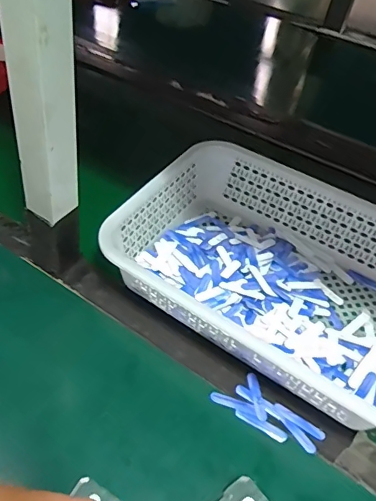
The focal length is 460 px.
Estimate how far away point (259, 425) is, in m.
0.45
